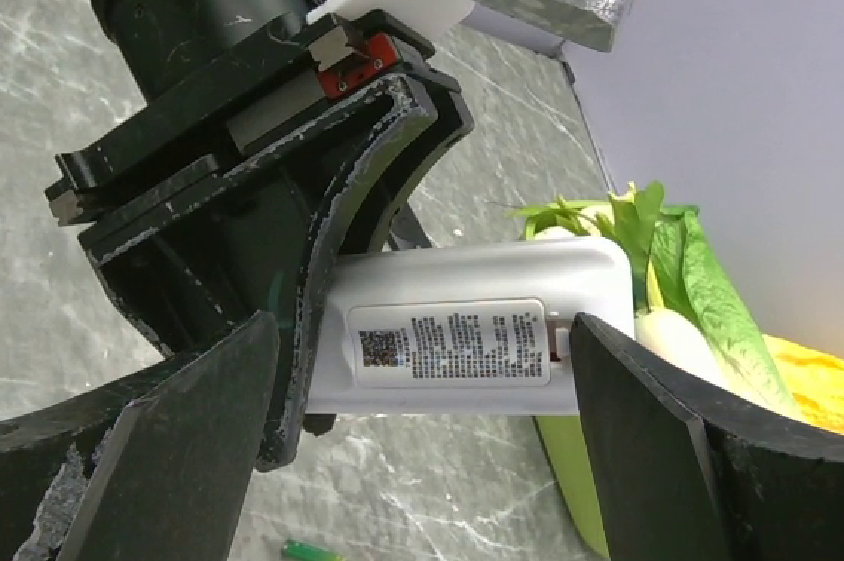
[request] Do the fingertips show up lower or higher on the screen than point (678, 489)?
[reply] Higher.
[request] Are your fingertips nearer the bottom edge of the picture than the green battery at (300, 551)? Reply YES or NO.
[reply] NO.
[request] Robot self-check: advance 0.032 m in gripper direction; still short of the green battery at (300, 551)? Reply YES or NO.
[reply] NO.
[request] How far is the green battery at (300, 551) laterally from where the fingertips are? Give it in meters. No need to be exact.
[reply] Left: 0.09 m.
